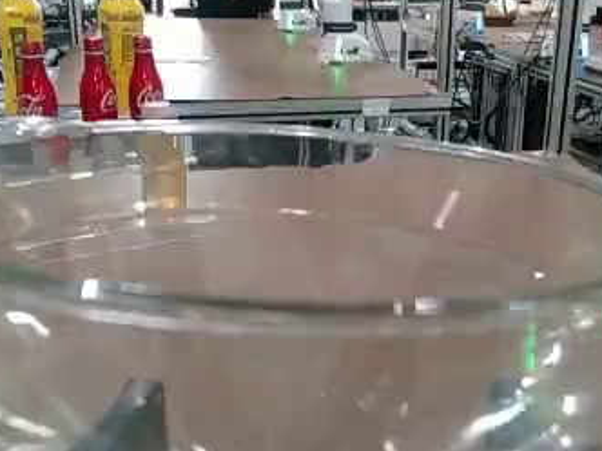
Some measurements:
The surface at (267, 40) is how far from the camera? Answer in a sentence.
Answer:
From where the picture was taken, the surface at (267, 40) is about 290.7 cm away.
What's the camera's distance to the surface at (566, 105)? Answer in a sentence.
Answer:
The image puts the surface at (566, 105) at a depth of 139.2 cm.
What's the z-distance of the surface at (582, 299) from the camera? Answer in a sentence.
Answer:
From where the picture was taken, the surface at (582, 299) is about 10.0 cm away.
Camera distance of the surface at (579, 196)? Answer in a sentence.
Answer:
From where the picture was taken, the surface at (579, 196) is about 18.0 cm away.
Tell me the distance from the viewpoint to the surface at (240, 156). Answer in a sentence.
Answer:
In camera coordinates, the surface at (240, 156) has a depth of 24.2 cm.
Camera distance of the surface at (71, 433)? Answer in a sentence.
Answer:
The surface at (71, 433) sits 10.1 cm from the camera.
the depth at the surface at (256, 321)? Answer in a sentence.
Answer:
The camera sees the surface at (256, 321) at a depth of 9.4 cm.
